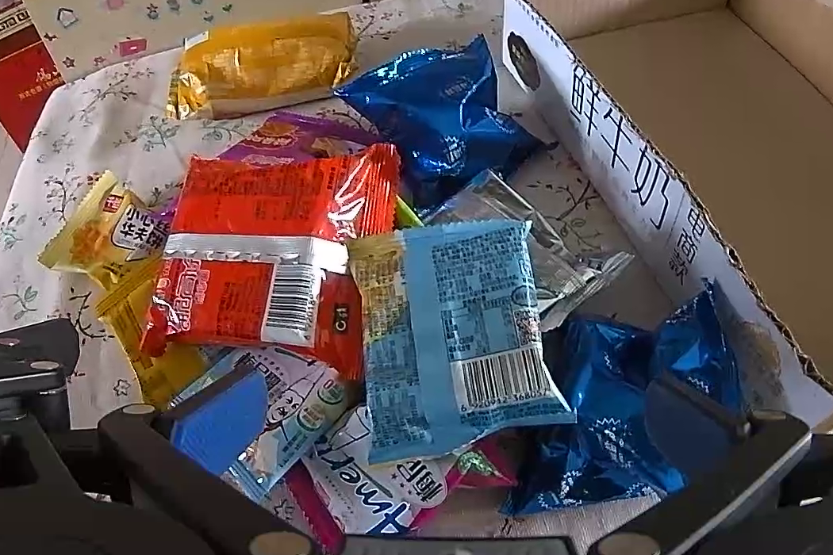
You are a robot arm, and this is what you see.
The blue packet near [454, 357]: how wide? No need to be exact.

6 cm

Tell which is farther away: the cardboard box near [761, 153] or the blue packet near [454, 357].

The cardboard box

